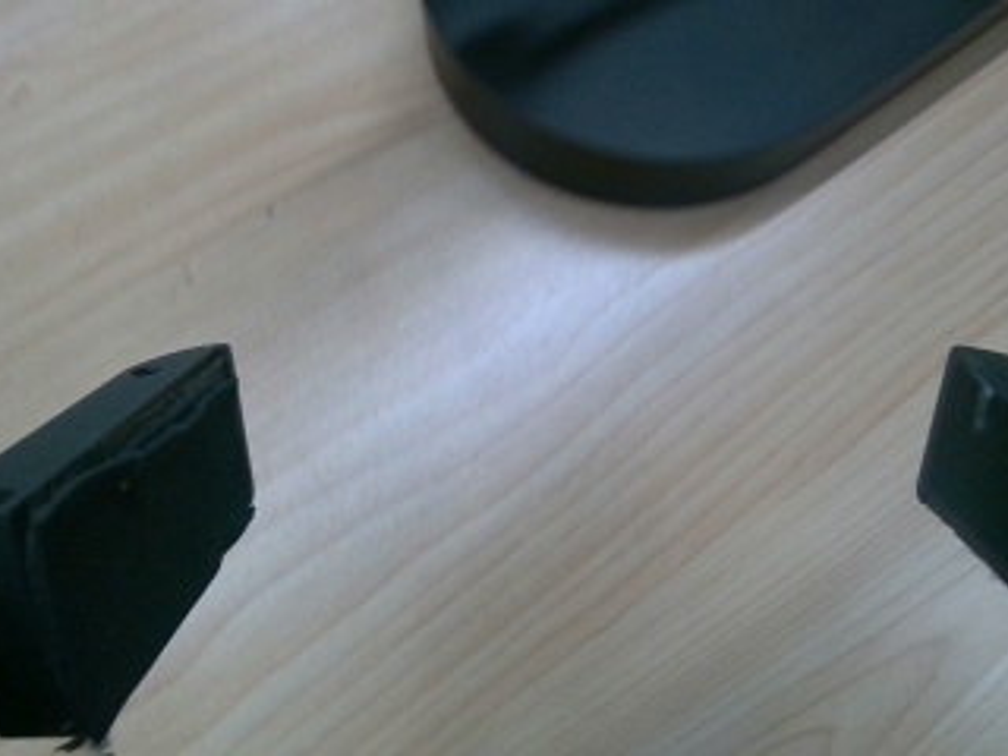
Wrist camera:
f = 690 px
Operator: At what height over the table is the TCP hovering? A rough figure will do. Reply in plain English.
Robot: The tips are 9 cm up.
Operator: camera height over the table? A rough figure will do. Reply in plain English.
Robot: It's 20 cm up.
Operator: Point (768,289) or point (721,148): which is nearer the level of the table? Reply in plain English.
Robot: It's point (768,289).
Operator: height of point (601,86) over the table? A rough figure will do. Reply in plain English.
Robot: Its height is 2 cm.
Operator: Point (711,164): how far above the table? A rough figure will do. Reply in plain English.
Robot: Its height is 2 cm.
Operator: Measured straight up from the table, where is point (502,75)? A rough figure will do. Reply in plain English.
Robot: It's 2 cm up.
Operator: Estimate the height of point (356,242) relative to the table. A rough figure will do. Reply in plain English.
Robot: It's 0 cm up.
